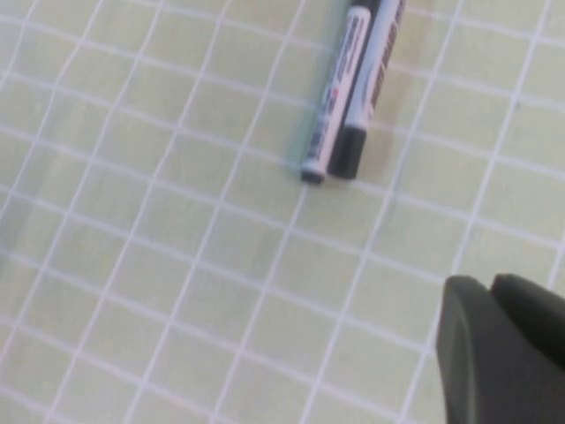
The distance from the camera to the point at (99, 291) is 13.3 inches.
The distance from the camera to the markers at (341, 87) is 12.8 inches.
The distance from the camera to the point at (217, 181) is 13.3 inches.
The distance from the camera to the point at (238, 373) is 12.1 inches.
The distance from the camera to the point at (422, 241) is 12.0 inches.
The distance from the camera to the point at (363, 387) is 11.5 inches.
